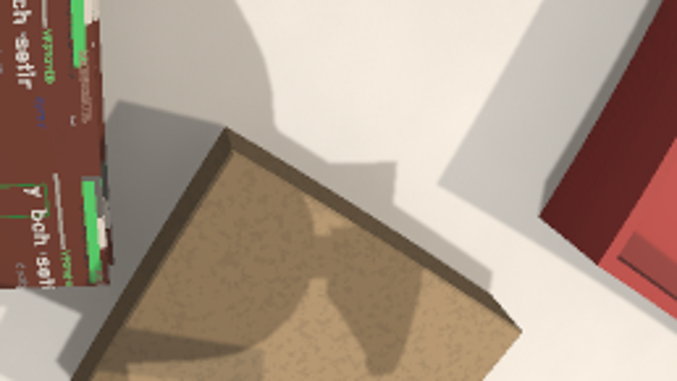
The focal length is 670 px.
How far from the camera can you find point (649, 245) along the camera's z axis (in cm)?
21.5

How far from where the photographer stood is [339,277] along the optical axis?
16.7 centimetres

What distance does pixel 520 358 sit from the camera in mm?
222

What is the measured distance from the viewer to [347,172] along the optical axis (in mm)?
186

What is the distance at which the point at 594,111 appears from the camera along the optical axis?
19.7cm

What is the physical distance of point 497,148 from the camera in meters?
0.19

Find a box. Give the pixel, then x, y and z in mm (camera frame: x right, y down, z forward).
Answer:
(284, 345), at (-14, 40, 170)

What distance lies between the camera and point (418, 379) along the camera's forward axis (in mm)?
183
